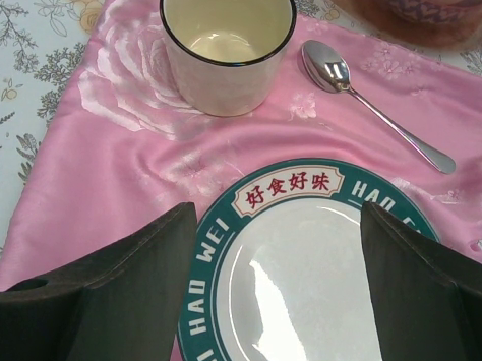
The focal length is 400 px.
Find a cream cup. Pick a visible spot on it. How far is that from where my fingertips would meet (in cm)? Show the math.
Where the fingertips would meet: pixel (277, 212), depth ≈ 14.9 cm
Cream cup: pixel (227, 6), depth ≈ 30.9 cm
Ahead = object depth - fingertip depth = 30.9 - 14.9 = 16.0 cm
Right of the fingertips ≈ -4.0 cm
Down from the fingertips ≈ -13.9 cm
Total distance = sqrt(ahead^2 + right^2 + down^2) = sqrt(16.0^2 + (-4.0)^2 + (-13.9)^2) = 21.6 cm
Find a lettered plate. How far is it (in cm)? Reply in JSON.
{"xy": [277, 324], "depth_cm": 27.6}
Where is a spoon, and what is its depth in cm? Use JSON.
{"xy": [326, 67], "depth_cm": 34.2}
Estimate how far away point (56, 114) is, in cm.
27.3
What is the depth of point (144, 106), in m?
0.302
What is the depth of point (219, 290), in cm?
27.3
